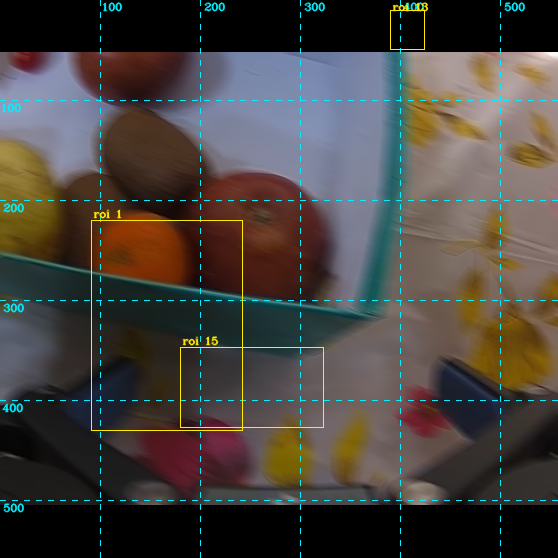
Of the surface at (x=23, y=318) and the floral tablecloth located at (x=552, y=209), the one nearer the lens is the surface at (x=23, y=318).
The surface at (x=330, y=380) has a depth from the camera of 234 mm.
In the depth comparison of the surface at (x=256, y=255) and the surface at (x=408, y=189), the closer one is the surface at (x=256, y=255).
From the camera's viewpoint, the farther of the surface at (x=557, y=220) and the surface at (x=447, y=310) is the surface at (x=557, y=220).
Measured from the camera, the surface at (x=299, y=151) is 268 mm away.
